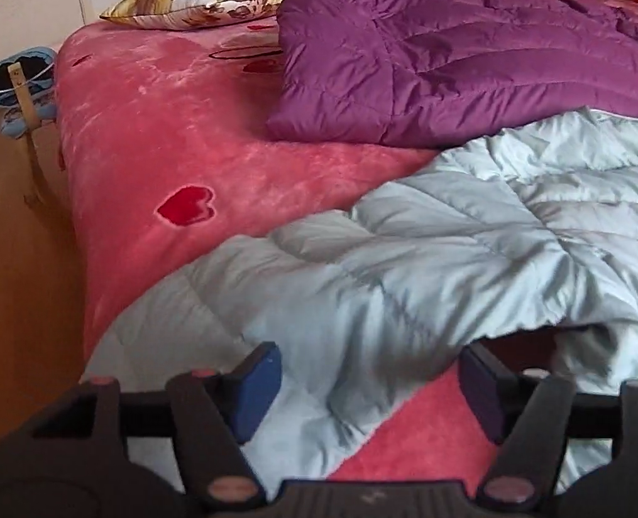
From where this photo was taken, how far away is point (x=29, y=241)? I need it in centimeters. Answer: Around 113.8 cm.
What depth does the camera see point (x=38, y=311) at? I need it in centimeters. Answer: 94.6 cm from the camera.
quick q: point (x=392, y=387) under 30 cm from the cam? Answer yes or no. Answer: Yes.
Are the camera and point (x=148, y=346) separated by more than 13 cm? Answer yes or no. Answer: Yes.
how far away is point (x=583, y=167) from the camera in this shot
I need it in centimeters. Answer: Looks like 27.2 cm.
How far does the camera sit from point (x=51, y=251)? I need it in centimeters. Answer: 109.9 cm.
